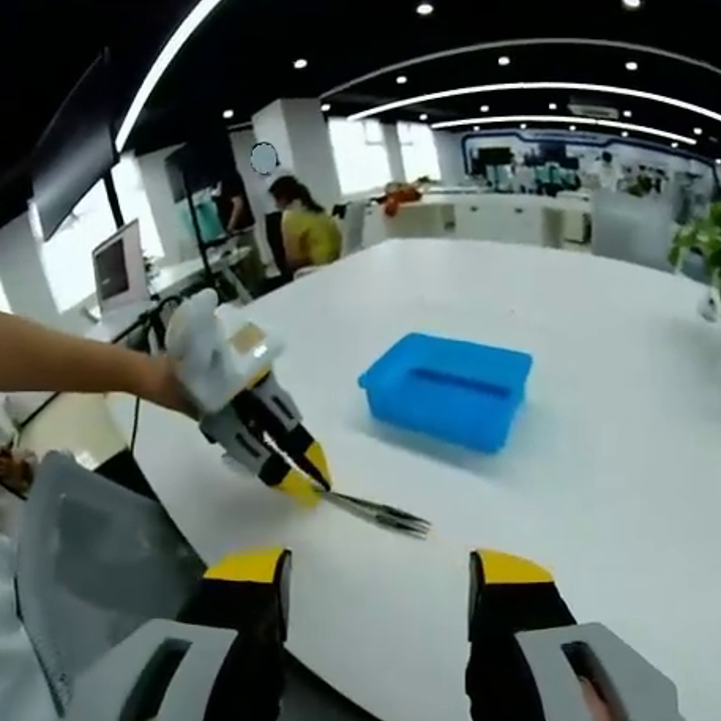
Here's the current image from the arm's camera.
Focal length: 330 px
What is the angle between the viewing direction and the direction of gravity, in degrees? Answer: 60
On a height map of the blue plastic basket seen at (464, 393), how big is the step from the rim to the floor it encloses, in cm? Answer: 5
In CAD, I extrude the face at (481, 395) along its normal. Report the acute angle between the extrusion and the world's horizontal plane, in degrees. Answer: 86
